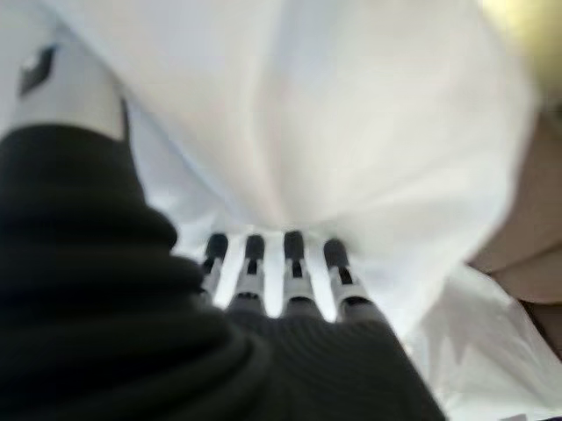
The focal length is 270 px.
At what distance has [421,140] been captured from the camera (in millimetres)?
129

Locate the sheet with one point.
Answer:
(351, 113)

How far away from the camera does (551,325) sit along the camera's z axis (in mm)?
450

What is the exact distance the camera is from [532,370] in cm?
39.5

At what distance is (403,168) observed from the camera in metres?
0.13

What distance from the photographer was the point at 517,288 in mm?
429

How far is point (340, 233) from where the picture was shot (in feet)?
0.44
